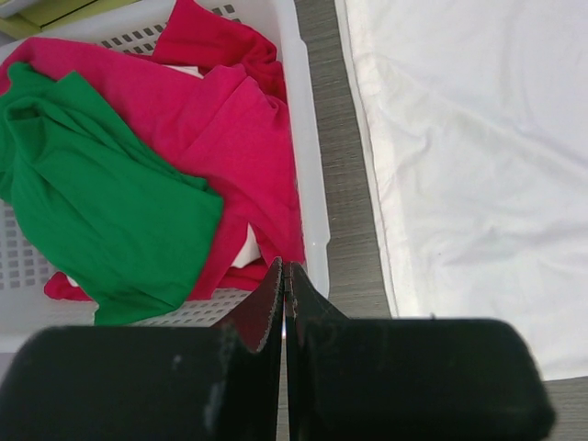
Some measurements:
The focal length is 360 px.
| the surface at <41, 316> behind the surface at <270, 289> (depth) | 9.4in. |
| the surface at <129, 32> behind the surface at <30, 355> (depth) | 10.3in. |
| the surface at <363, 36> behind the surface at <144, 263> (depth) | 2.0in. |
| spatial distance the surface at <363, 36> to the surface at <105, 39> | 9.0in. |
| the surface at <144, 263>–the surface at <30, 355> distance | 10.8in. |
| estimated depth of the surface at <105, 39> | 11.8in. |
| real distance the surface at <129, 32> to the surface at <270, 289> | 11.4in. |
